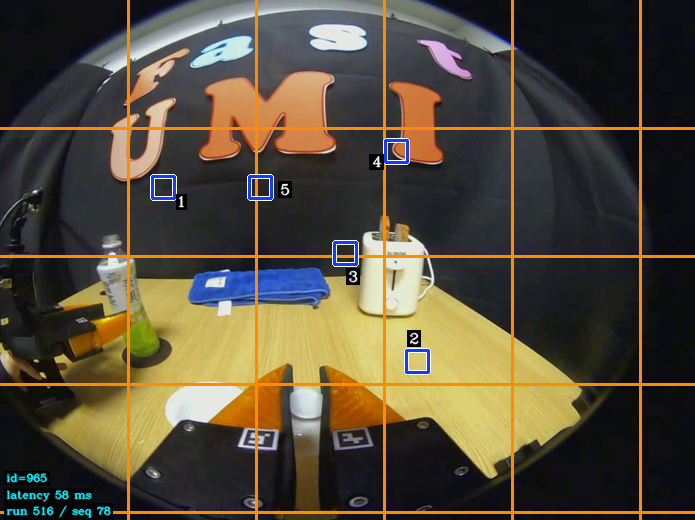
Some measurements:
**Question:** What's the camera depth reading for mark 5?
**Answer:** 56.8cm.

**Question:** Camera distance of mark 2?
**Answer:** 31.0cm.

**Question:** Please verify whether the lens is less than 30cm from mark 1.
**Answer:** No.

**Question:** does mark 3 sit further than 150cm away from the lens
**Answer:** No.

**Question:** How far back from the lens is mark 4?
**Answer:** 58.0cm.

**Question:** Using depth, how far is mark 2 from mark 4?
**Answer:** 58.4cm.

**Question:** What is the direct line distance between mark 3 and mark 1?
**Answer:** 60.6cm.

